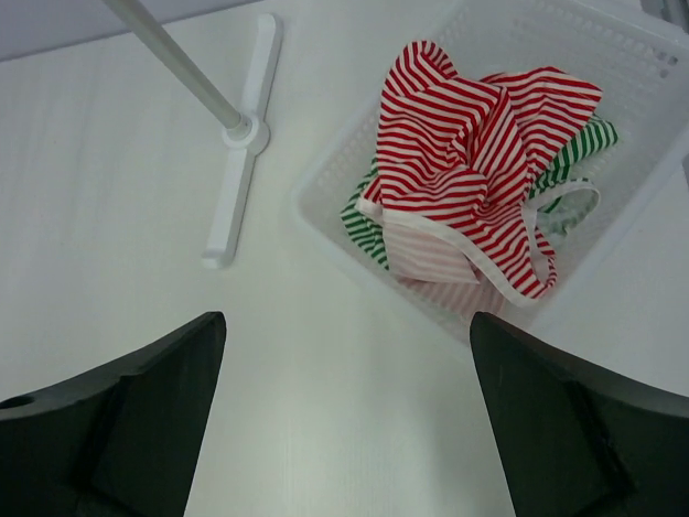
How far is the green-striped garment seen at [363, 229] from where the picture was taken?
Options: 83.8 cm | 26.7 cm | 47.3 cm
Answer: 47.3 cm
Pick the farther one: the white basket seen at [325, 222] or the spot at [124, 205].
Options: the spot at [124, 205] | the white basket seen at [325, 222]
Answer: the spot at [124, 205]
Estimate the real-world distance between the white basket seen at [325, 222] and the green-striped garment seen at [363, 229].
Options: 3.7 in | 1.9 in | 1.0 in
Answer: 1.9 in
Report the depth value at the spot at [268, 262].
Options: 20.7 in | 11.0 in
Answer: 20.7 in
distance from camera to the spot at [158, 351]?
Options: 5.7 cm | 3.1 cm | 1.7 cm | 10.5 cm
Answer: 10.5 cm
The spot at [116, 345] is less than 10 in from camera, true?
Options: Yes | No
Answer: No
